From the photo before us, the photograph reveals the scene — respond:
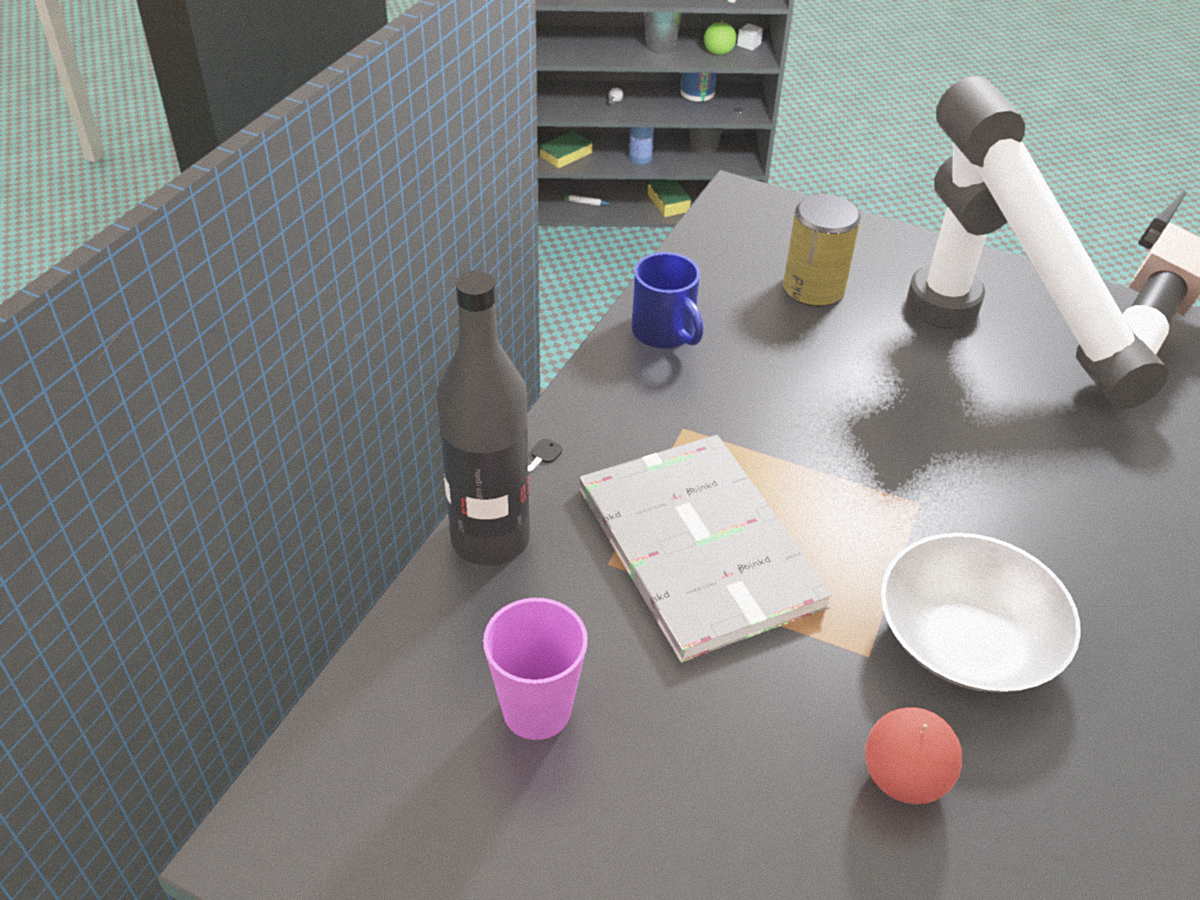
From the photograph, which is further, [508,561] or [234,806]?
[508,561]

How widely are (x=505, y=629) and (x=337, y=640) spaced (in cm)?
78.6

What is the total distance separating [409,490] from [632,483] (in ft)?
2.11

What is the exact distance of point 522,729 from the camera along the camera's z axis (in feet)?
3.23

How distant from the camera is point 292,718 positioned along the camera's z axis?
1.00 m

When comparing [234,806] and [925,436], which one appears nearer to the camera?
[234,806]

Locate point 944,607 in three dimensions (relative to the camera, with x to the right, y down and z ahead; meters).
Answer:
(0.314, 0.144, 1.096)

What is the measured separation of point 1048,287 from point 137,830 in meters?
1.18

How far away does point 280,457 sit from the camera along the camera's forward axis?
1.40m

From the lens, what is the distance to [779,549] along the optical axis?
1.12m

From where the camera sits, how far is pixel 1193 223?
2884mm

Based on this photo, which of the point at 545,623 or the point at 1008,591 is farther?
the point at 1008,591

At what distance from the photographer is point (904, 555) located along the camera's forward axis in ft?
3.57

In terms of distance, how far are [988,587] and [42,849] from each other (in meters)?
0.98

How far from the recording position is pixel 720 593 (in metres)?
1.08

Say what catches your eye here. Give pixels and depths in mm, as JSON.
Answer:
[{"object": "bowl", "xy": [980, 612], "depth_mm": 1093}, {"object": "can", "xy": [821, 249], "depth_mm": 1345}]

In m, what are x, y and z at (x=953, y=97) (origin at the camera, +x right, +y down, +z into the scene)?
(0.361, -0.360, 1.228)

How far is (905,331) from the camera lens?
1378 millimetres
